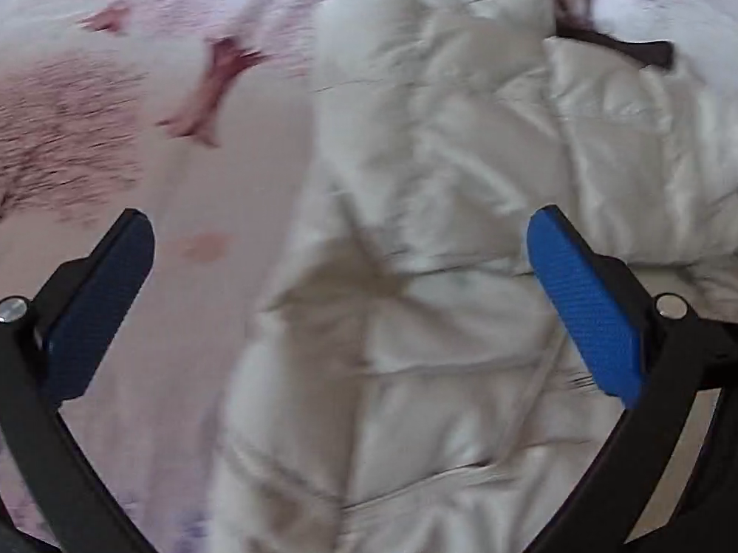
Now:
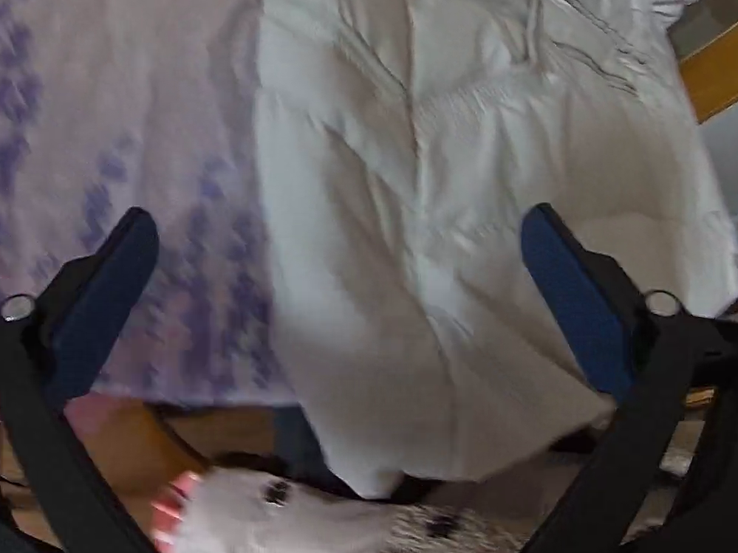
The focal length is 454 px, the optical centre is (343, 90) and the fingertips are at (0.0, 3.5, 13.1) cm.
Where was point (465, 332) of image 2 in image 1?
out of view
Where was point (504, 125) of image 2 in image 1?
[441, 526]
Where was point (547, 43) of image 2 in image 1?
[556, 391]
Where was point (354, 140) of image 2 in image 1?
[271, 551]
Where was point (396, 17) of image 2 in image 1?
[336, 442]
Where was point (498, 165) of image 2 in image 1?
out of view
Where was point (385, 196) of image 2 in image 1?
out of view
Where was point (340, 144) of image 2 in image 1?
out of view
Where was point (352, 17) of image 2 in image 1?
[285, 456]
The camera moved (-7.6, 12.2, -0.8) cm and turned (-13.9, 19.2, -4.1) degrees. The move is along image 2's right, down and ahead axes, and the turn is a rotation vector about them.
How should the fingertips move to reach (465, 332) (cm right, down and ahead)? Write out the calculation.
Same point in image 1: out of view, so can't triangulate
Depth ≈ 12.0 cm
Right of the camera ≈ 3.7 cm
Down from the camera ≈ 7.3 cm
From the fingertips = (right, down, depth) - fingertips = (3.7, 7.3, 12.0) - (0.0, 3.5, 13.1) = (3.7, 3.8, -1.1) cm
Between the fingers? no
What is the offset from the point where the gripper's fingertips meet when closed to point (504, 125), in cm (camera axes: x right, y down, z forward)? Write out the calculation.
Same point in image 1: (441, 526)
Lens distortion: too large to triangulate
Depth ≈ 16.7 cm
Right of the camera ≈ 6.2 cm
Down from the camera ≈ 1.4 cm
From the fingertips = (right, down, depth) - fingertips = (6.2, 1.4, 16.7) - (0.0, 3.5, 13.1) = (6.2, -2.1, 3.6) cm
Between the fingers? no
